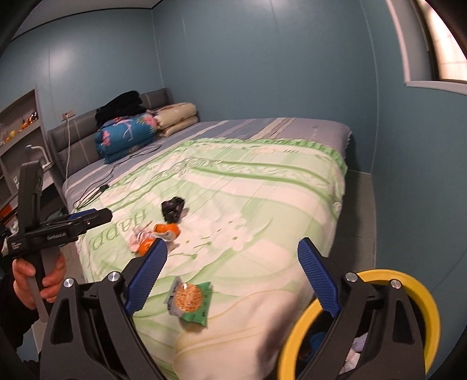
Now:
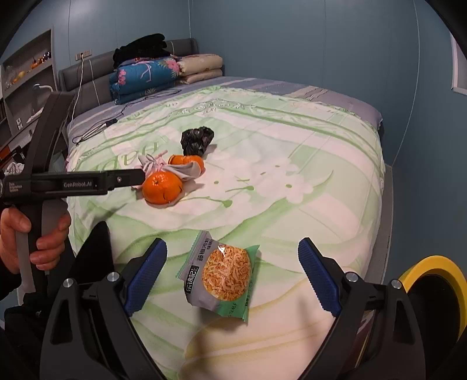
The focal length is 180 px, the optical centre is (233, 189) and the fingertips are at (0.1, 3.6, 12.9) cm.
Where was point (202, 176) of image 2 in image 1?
[178, 237]
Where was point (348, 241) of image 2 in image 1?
[279, 271]
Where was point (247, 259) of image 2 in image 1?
[199, 290]
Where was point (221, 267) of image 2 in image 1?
[183, 294]
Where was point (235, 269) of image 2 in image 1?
[192, 295]
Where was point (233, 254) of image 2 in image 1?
[190, 287]
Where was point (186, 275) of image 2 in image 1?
[168, 301]
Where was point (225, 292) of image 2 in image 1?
[186, 307]
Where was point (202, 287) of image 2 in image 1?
[175, 305]
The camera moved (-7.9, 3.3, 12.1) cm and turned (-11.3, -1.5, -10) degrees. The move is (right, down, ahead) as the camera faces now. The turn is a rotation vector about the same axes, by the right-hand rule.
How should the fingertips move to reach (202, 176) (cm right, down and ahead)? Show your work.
Same point in image 1: (178, 237)
Lens distortion: too large to triangulate
Depth ≈ 30.5 cm
Right of the camera = (x - centre x) * depth / focal length = (202 - 233) * 30.5 / 180 = -5.3 cm
Down from the camera = (y - centre y) * depth / focal length = (176 - 189) * 30.5 / 180 = -2.2 cm
Offset = (right, down, depth) - fingertips = (-5.3, -2.2, 30.5) - (0.1, 3.6, 12.9) = (-5.4, -5.8, 17.6) cm
Between the fingers? no
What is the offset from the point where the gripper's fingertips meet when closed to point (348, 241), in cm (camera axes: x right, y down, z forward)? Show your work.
Same point in image 1: (279, 271)
Lens distortion: too large to triangulate
Depth ≈ 18.7 cm
Right of the camera ≈ 14.6 cm
Down from the camera ≈ 6.5 cm
Offset = (right, down, depth) - fingertips = (14.6, 6.5, 18.7) - (0.1, 3.6, 12.9) = (14.5, 2.9, 5.8) cm
Between the fingers? no
